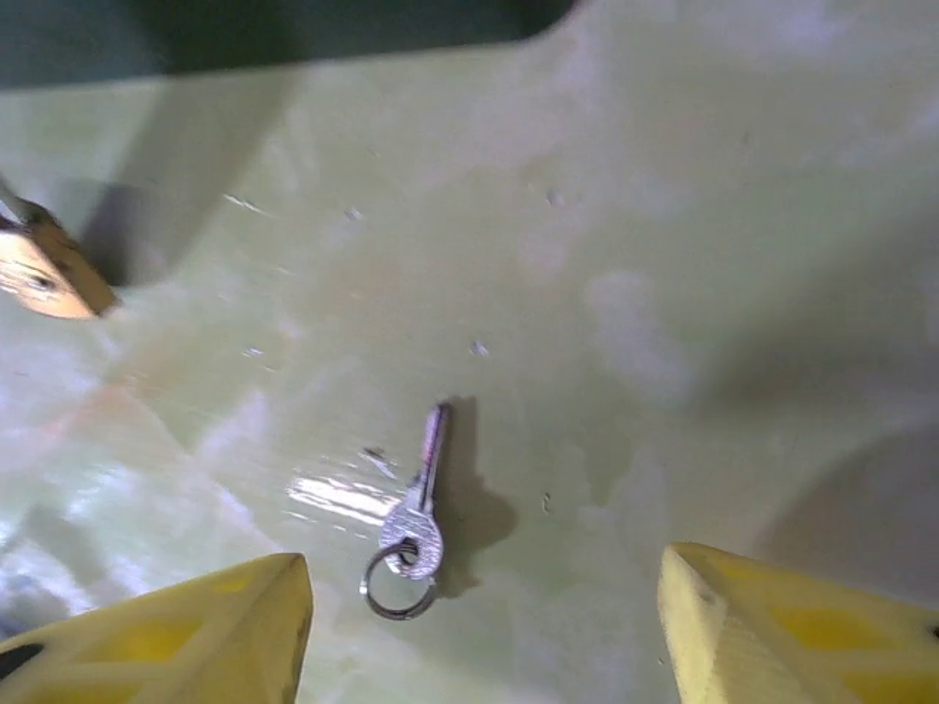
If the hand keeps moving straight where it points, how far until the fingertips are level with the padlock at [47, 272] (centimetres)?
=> 5.1
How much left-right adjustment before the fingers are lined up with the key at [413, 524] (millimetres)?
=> left 14
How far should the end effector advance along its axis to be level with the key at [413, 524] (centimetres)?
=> 1.9
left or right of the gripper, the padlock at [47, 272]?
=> left
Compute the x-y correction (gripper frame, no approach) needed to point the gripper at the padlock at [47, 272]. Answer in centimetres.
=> left 9.6, up 3.6
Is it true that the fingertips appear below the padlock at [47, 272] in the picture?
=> yes
